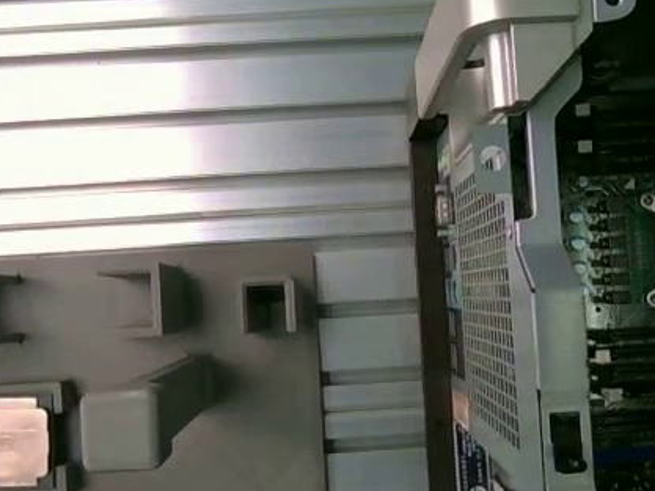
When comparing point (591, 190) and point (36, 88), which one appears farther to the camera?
point (36, 88)

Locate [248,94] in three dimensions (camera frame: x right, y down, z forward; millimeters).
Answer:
(-47, -90, 378)

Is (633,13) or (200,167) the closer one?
(633,13)

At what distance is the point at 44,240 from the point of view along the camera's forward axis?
1.222 ft

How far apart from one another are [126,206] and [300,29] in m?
0.149

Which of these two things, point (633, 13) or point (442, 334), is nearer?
point (633, 13)

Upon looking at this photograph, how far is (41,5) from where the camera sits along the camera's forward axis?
382 mm

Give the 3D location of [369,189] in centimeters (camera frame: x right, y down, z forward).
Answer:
(2.5, -3.3, 37.3)

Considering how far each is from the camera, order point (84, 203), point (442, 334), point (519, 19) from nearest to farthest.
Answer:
point (519, 19) → point (442, 334) → point (84, 203)

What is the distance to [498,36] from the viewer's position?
21.3 centimetres

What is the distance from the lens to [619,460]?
1.075ft

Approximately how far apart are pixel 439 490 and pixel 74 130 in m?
0.299

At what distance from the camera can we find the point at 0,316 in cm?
36.4

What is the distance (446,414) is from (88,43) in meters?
0.304

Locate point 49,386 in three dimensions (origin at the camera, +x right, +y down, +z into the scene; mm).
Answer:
(-156, 79, 347)

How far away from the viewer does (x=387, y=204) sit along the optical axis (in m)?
0.373

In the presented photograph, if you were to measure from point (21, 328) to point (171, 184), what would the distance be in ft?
0.399

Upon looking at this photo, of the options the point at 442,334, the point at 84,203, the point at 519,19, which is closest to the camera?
the point at 519,19

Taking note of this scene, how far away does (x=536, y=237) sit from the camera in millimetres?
214

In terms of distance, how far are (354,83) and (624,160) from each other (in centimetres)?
16.2

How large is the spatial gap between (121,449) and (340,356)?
167mm

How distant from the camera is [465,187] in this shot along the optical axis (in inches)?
11.47

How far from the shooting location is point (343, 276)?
0.370 m
